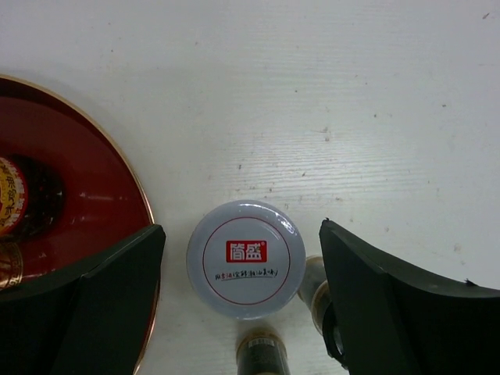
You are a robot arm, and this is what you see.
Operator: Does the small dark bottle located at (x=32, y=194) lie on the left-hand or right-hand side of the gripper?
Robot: Left
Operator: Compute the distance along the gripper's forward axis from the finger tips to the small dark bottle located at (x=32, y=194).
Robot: 0.052 m
